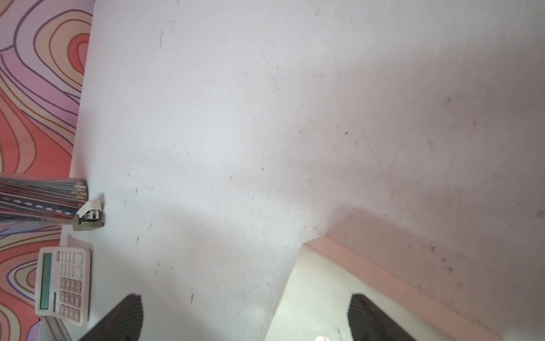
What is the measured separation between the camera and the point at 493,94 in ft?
0.44

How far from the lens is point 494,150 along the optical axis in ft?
0.43

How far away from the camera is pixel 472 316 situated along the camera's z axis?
0.13 m

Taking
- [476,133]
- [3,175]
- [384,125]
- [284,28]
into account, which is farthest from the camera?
[3,175]

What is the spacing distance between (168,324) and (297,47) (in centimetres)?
29.1

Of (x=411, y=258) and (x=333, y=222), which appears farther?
(x=333, y=222)

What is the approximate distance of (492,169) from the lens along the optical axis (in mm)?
130

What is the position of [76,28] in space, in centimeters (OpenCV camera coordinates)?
(-43.5, -29.4, 46.3)

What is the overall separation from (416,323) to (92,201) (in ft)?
1.37

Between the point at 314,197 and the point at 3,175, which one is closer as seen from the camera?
the point at 314,197

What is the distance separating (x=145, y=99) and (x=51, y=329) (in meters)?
0.49

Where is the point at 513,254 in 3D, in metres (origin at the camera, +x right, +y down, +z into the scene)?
(0.114, 0.037, 0.123)

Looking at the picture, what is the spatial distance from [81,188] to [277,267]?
0.40 m

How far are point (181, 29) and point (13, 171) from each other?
46.4cm

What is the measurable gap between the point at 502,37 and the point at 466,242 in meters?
0.10

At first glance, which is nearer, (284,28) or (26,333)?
(284,28)

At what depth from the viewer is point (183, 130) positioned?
0.26 meters

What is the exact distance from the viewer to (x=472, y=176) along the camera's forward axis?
0.436ft

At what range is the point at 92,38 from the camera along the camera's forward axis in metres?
0.44

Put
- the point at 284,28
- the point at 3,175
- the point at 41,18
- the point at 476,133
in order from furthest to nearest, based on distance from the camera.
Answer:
the point at 41,18, the point at 3,175, the point at 284,28, the point at 476,133

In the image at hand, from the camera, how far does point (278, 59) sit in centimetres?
20.2

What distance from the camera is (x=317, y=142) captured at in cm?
17.6

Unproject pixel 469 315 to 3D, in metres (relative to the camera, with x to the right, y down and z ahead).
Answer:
(0.099, 0.069, 0.127)
